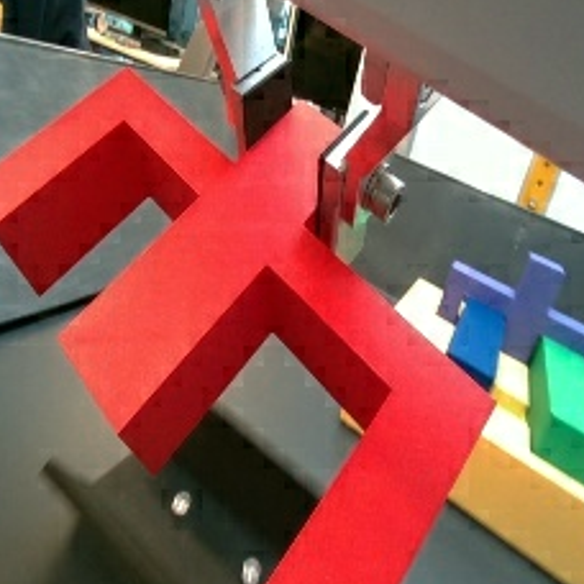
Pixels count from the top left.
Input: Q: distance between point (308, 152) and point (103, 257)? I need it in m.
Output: 0.318 m
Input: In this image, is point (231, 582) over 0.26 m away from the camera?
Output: no
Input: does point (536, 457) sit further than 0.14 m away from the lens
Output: yes
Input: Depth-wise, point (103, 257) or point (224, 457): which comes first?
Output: point (224, 457)
